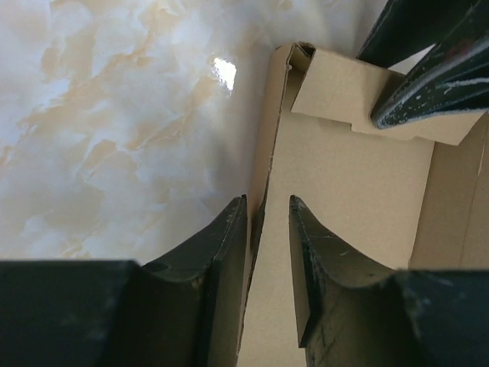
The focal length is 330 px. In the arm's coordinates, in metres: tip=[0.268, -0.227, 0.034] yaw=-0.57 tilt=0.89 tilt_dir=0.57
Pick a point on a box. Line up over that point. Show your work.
Box: at (416, 201)
Spot straight below the gripper: (266, 205)
Error right in the image ≈ 0.124 m
Error up in the image ≈ -0.014 m
Image right, in the arm's axes = (cos(yaw), sin(yaw)) = (cos(-0.57), sin(-0.57)) = (0.842, -0.540)
Image up, in the arm's axes = (-sin(yaw), cos(yaw)) = (0.540, 0.842)
Move = error right × image right + error up × image up = 0.124 × (0.842, -0.540) + (-0.014) × (0.540, 0.842) = (0.097, -0.079) m
Goal = tip + move = (0.268, -0.227) + (0.097, -0.079) = (0.365, -0.306) m
Length of the move = √(0.097² + (-0.079)²) = 0.125 m
Lined up already (within 0.02 m)? 0.125 ≥ 0.02, so no
